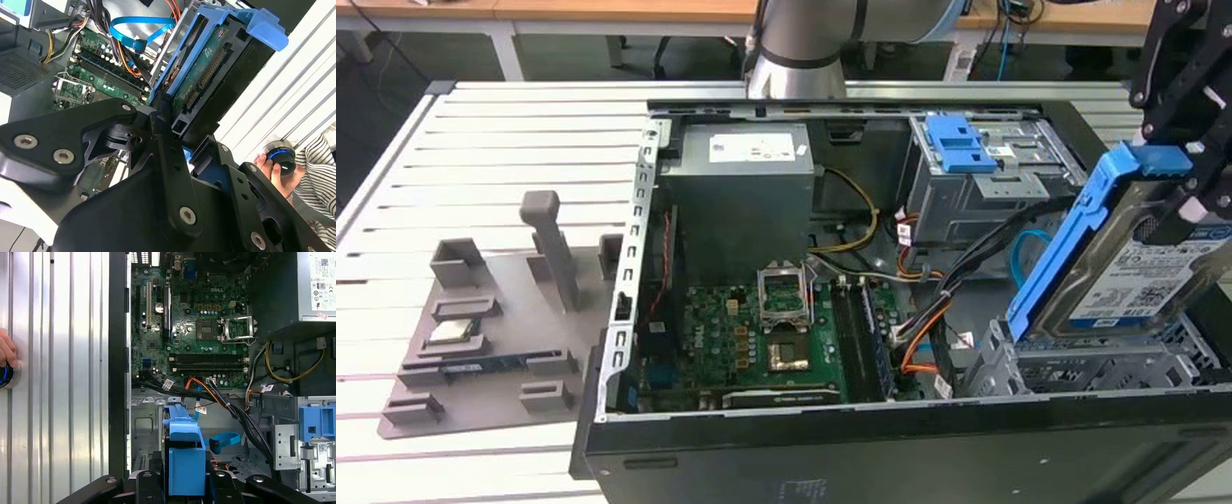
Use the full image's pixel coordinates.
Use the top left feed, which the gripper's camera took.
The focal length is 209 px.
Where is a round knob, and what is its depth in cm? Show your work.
Position in the image: (279, 154)
Edges: (272, 142), (292, 171)
Size in the image = sqrt((292 - 272)**2 + (171 - 142)**2) = 35 px
Actual size ~ 7.5 cm
Depth = focal length * actual size / size in the image = 209 * 7.5 / 35 = 44.8 cm
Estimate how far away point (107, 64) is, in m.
0.38
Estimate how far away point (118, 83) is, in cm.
40.6
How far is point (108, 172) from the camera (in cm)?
46.2
